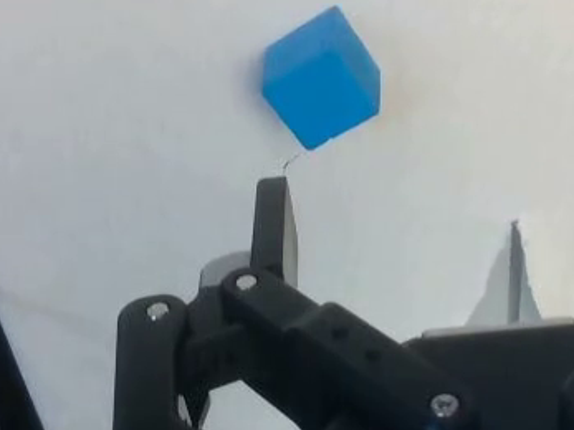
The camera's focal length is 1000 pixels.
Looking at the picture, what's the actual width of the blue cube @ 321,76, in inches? 2.6 inches.
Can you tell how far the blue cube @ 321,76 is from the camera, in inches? 21.7 inches.
